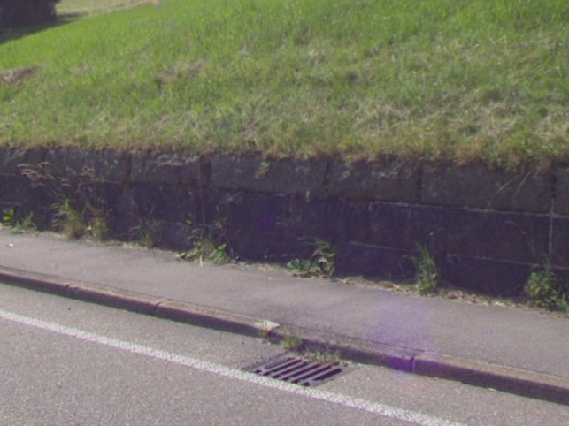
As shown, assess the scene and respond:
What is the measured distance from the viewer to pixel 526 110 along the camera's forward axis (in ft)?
21.7

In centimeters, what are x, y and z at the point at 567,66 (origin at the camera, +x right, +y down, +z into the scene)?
(217, -111, 696)

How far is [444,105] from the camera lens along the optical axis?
7047 mm

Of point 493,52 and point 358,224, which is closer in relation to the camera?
point 358,224

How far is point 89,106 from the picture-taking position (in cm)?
988

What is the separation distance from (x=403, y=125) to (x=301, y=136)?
0.95 m

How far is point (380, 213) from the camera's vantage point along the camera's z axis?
6945 mm

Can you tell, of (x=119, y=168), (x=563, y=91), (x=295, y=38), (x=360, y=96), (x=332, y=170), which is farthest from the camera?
(x=295, y=38)

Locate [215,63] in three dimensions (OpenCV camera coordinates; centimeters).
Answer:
(-77, -161, 967)

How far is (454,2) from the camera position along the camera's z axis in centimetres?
923

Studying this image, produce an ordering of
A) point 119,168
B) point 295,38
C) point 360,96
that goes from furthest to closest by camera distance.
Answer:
1. point 295,38
2. point 119,168
3. point 360,96

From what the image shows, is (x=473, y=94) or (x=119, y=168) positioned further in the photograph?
(x=119, y=168)

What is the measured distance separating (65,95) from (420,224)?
5.45 meters

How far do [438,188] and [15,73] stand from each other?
23.7ft

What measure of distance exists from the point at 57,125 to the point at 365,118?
4044mm

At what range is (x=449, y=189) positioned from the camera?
6558mm

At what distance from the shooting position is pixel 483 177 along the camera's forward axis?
6.43 m

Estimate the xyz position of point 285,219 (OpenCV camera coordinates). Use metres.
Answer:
(0.00, 0.05, 7.42)

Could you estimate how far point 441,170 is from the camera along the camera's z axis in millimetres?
6641

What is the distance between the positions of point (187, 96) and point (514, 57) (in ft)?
11.2

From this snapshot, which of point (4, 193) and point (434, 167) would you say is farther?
point (4, 193)

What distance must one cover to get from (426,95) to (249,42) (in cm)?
325

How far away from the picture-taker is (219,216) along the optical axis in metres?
7.83
